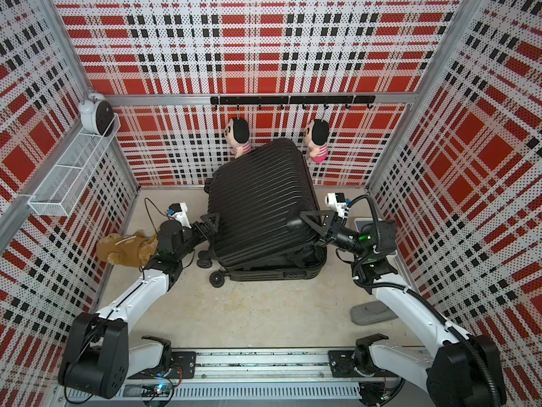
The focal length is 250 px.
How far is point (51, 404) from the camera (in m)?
0.698
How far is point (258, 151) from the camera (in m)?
0.901
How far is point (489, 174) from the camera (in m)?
0.677
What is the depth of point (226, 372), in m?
0.741
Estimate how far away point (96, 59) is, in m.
0.825
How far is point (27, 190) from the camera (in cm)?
63.4
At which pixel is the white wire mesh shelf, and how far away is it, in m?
(61, 190), 0.704 m
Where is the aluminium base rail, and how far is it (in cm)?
(211, 378), 73.9 cm
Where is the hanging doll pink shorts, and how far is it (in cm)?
(316, 132), 97.3 cm
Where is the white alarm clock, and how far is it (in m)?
(97, 116), 0.808 m
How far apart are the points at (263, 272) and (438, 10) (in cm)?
95.2
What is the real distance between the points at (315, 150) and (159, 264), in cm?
73.0
